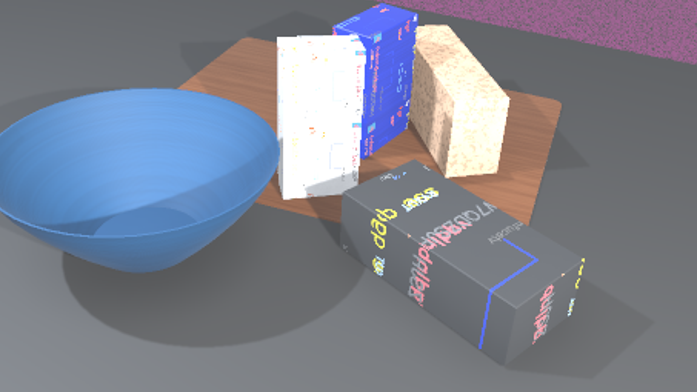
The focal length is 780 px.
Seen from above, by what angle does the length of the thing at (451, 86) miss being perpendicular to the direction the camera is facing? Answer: 77°
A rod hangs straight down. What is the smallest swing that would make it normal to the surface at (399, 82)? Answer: 90°
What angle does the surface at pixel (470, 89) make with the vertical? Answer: 90°
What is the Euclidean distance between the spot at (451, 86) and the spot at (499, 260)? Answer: 0.196 meters
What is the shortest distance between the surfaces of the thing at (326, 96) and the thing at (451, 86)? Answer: 0.078 meters
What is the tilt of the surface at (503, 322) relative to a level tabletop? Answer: 90°
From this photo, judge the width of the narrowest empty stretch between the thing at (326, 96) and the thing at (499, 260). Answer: 0.043 meters
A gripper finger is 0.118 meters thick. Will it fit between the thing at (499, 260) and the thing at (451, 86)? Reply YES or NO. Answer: NO
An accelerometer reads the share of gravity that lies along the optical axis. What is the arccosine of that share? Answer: 56°
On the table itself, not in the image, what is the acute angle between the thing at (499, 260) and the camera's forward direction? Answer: 43°
